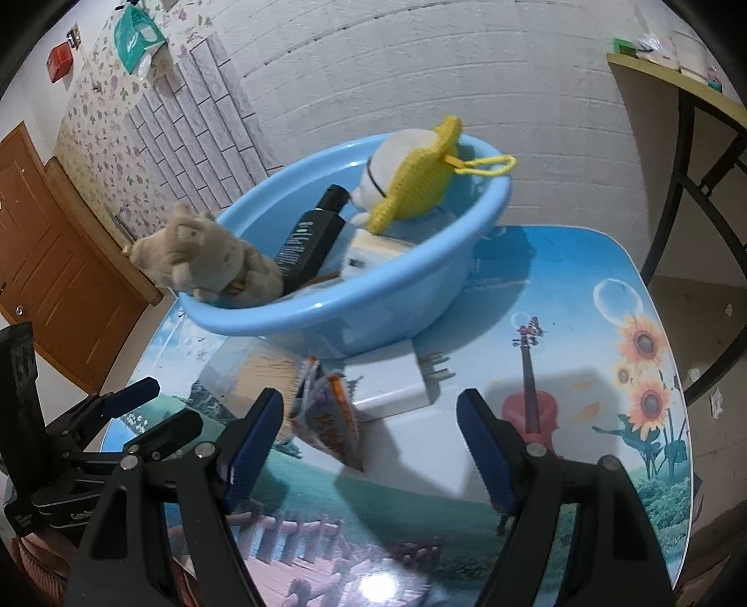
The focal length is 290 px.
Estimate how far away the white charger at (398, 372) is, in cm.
17.2
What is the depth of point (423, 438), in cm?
15.6
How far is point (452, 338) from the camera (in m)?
0.20
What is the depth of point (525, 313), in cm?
18.8
